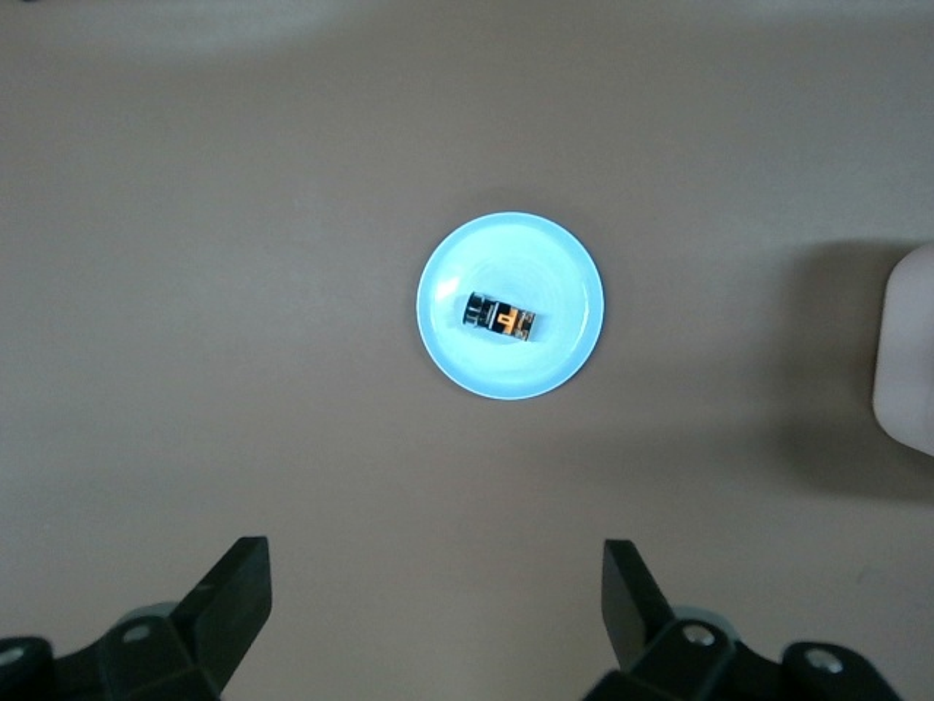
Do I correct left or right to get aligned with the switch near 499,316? right
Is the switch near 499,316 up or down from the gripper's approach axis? up
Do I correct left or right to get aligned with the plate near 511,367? right
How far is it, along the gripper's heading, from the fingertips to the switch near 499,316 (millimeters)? ~387 millimeters
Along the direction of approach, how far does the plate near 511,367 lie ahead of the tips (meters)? ~0.419 meters
